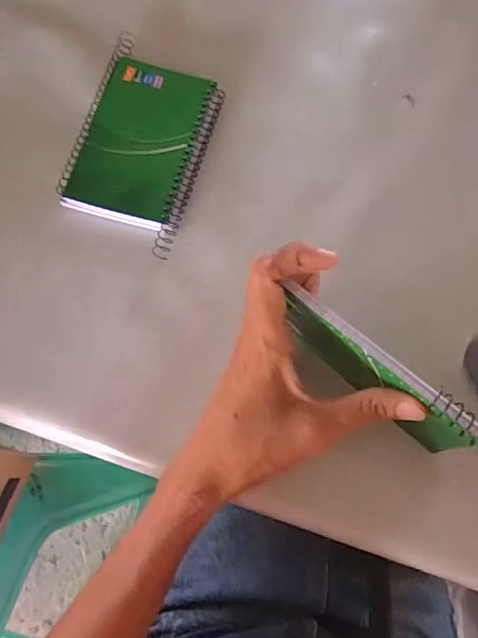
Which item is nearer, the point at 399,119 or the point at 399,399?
the point at 399,399

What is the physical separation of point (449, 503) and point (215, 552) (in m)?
0.238

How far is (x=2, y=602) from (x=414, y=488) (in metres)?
0.481

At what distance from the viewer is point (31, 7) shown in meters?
0.421

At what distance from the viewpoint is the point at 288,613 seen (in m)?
0.417

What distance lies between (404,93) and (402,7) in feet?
0.273

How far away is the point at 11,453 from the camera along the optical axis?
48.5 cm

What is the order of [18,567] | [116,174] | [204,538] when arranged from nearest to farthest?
[116,174]
[204,538]
[18,567]

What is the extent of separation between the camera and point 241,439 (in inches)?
10.50

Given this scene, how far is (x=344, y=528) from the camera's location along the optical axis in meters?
0.317

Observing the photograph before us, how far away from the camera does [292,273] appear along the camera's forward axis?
262mm

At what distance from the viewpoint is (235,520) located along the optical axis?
48.3 centimetres

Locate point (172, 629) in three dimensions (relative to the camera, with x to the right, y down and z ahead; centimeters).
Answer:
(-5.5, 25.6, 41.5)

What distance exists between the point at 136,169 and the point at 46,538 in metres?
0.469

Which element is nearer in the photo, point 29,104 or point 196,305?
point 196,305

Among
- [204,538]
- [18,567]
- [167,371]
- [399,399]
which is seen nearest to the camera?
[399,399]

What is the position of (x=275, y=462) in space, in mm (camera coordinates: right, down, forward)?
(19, 75, 262)

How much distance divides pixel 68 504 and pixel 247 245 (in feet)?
1.487

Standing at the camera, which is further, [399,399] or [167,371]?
[167,371]

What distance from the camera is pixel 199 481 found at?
26.8 cm

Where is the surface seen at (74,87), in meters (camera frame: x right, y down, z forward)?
(-0.130, -0.183, 0.398)

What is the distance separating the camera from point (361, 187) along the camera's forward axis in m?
0.372
